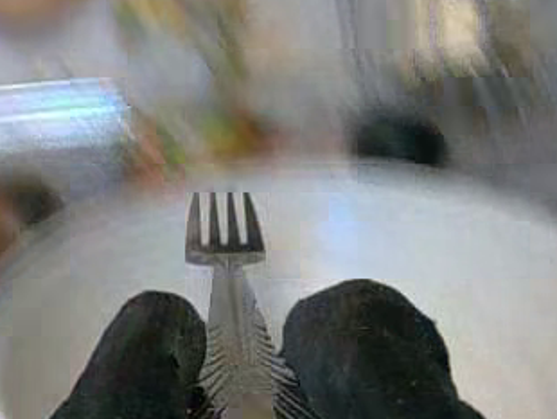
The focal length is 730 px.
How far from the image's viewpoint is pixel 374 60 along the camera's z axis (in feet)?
1.817

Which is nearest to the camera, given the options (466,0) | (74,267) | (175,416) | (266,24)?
(175,416)

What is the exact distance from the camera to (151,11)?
0.435 meters

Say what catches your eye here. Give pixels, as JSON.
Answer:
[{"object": "silver fork", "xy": [225, 288]}]

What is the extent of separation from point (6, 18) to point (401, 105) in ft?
0.975

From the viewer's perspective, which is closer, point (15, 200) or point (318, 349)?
point (318, 349)

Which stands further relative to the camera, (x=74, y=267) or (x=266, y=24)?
(x=266, y=24)

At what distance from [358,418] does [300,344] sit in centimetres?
2.0

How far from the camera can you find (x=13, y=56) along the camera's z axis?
1.816 ft

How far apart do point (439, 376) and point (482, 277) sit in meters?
0.157

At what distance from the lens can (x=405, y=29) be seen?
0.474 meters

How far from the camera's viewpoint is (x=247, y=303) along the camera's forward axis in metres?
0.129

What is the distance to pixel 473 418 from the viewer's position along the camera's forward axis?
0.071m

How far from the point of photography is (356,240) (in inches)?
9.98

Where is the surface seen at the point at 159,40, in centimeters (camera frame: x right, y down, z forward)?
(-7.4, -10.2, 43.8)

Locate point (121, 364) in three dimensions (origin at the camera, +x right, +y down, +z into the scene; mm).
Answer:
(-17, 17, 75)

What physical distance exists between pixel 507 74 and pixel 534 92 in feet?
0.073

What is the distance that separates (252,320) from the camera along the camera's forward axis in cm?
11.7
